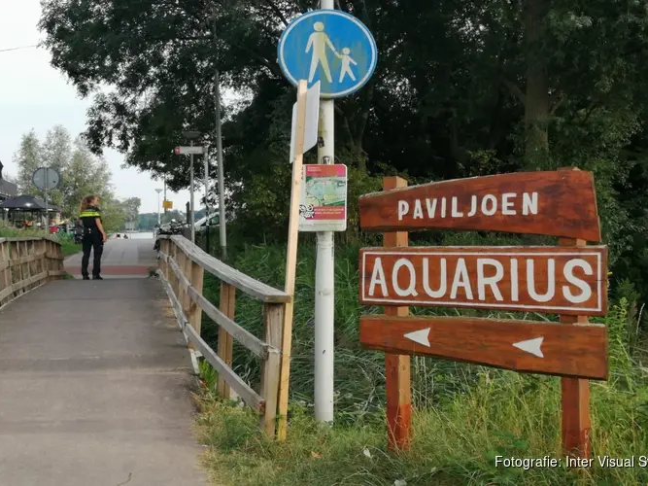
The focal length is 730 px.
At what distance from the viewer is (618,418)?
3817 millimetres

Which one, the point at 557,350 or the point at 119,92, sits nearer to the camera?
the point at 557,350

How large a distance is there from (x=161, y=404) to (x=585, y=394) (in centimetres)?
339

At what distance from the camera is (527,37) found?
14.6 meters

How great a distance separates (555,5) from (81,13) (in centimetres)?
1219

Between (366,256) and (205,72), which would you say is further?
(205,72)

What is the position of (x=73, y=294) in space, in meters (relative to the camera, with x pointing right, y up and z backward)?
(-3.93, -0.80, -11.44)

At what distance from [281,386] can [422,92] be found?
16.9 m

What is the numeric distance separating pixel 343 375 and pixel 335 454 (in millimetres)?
2553

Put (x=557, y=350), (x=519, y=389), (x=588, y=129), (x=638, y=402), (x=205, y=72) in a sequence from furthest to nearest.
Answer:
(x=205, y=72) → (x=588, y=129) → (x=519, y=389) → (x=638, y=402) → (x=557, y=350)

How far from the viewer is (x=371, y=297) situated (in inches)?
162

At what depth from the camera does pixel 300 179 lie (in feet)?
15.7

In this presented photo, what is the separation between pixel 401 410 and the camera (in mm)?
4075

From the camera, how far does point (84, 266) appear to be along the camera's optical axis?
1436cm

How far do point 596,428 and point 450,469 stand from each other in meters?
0.78

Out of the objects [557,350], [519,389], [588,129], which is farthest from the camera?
[588,129]

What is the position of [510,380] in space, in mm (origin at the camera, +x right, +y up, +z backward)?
(1400, -1032, -5451)

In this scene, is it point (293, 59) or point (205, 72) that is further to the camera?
point (205, 72)

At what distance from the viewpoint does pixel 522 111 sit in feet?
67.9

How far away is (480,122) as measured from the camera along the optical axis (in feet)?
70.3

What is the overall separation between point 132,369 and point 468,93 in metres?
13.2

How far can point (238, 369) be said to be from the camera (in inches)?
322

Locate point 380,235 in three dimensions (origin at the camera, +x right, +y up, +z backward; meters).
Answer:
(1.05, 0.14, -13.59)
